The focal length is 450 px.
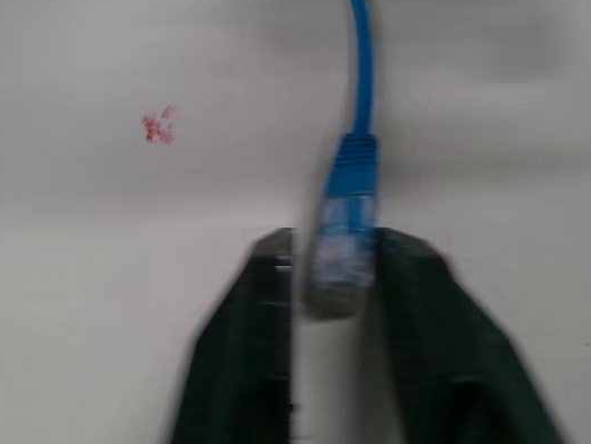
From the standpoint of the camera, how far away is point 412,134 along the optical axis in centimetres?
11.0

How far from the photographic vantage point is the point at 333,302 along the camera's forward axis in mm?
93

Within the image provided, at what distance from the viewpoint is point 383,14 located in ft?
0.394

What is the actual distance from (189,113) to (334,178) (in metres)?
0.046

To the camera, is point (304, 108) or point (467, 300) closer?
point (467, 300)

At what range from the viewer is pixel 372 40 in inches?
4.58

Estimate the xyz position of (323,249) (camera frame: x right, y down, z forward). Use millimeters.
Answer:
(6, 6, 92)

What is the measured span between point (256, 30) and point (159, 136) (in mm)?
40

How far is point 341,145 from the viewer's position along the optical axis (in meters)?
0.102

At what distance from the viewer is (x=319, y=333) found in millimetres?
95

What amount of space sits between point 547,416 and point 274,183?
0.071 meters

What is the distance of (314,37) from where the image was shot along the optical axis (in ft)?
0.393

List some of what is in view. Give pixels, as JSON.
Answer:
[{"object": "clear glossy plug", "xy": [340, 262]}]

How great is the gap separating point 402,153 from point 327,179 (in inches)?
0.77

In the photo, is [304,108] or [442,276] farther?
[304,108]

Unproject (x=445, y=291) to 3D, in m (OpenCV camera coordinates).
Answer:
(0.025, 0.011, 0.073)

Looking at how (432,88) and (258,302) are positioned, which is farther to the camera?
(432,88)

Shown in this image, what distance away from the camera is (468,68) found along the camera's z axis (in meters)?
0.116
